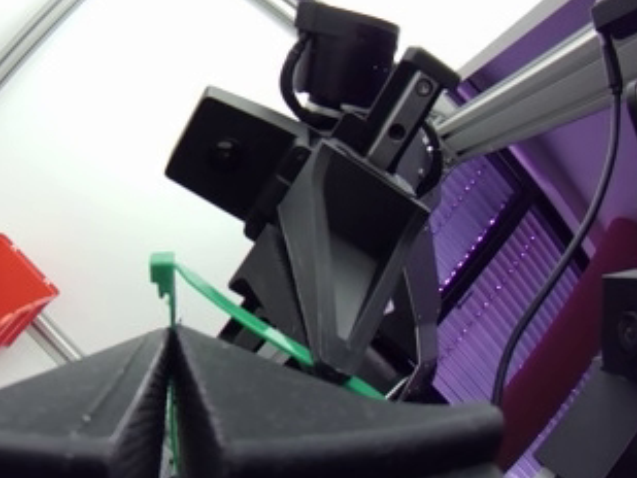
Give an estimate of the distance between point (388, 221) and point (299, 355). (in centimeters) about 6.9 centimeters
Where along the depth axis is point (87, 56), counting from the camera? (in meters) about 0.758 meters
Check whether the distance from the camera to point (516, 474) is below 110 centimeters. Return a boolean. false
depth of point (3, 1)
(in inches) about 23.8 inches
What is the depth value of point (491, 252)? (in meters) about 2.713 meters
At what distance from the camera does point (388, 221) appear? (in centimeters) about 16.9 centimeters
